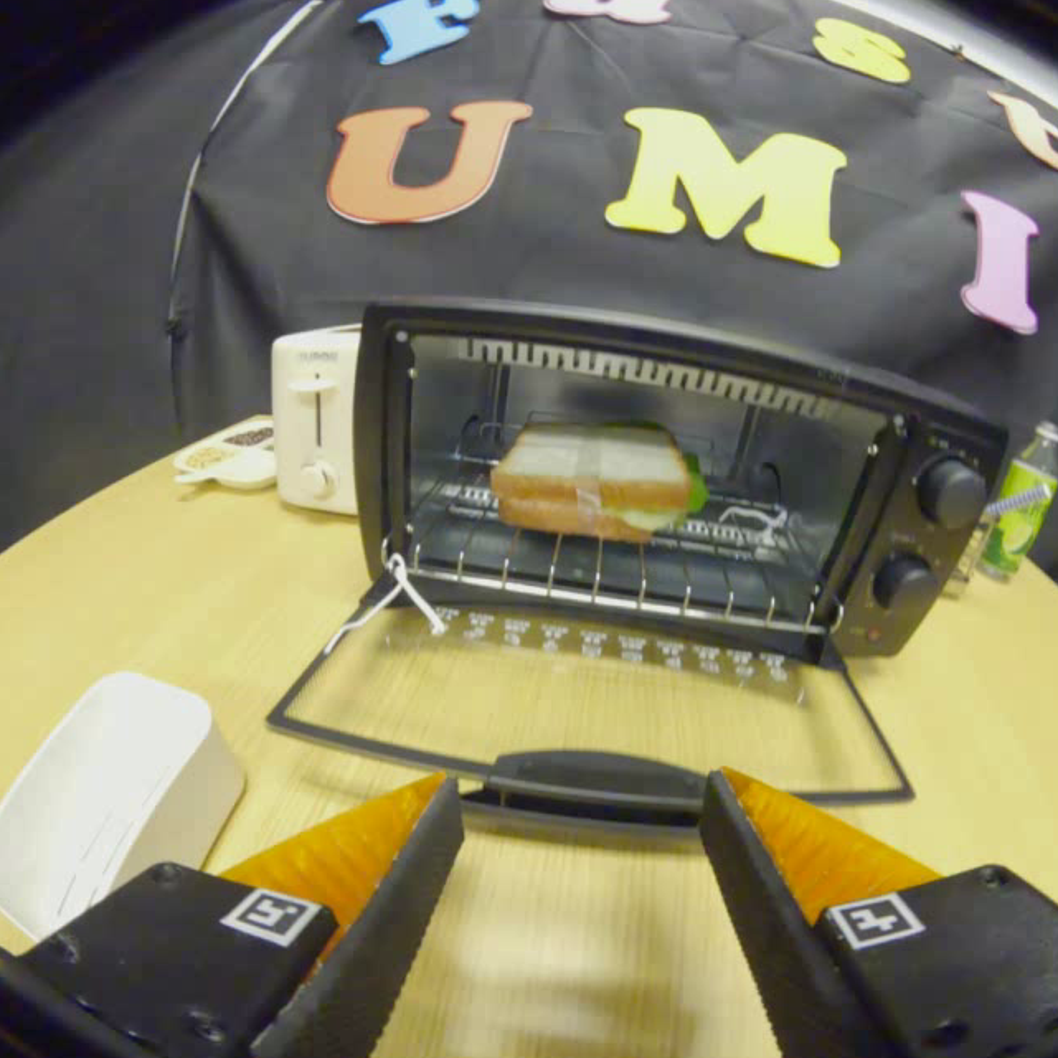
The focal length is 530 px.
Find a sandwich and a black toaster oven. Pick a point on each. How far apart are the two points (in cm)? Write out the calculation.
Sandwich: pixel (588, 479), depth ~ 25.1 cm
Black toaster oven: pixel (845, 462), depth ~ 25.5 cm
Gap across the image ~ 13.8 cm
Depth gap = 25.5 - 25.1 = 0.4 cm
Total distance = sqrt(gap across the image**2 + depth gap**2) = sqrt(13.8**2 + 0.4**2) = 13.8 cm
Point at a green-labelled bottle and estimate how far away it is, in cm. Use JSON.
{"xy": [1035, 466], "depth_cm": 39.8}
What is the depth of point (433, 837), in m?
0.110
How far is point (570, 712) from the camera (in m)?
0.242
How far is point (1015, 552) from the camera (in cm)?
43.7
